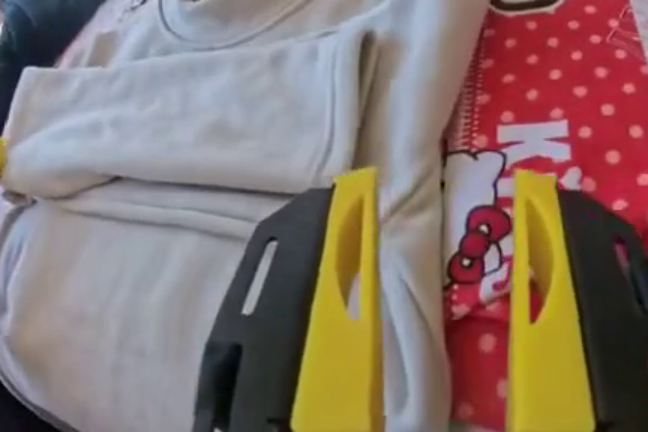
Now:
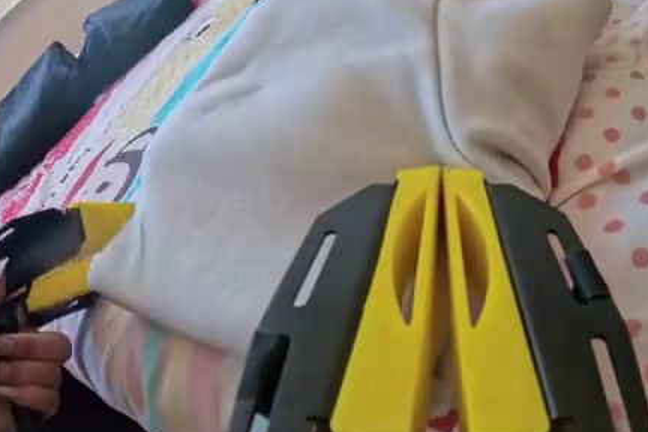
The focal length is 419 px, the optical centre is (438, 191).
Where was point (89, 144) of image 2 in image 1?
[36, 154]
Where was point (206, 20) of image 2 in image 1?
out of view
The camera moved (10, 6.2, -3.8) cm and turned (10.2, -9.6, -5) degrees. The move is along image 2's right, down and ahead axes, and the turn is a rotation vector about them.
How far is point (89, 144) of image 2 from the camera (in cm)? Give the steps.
Same point in image 1: (36, 154)
Lens distortion: too large to triangulate
Depth ≈ 53.3 cm
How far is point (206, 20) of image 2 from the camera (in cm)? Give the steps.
Same point in image 1: out of view, so can't triangulate
Depth ≈ 68.7 cm
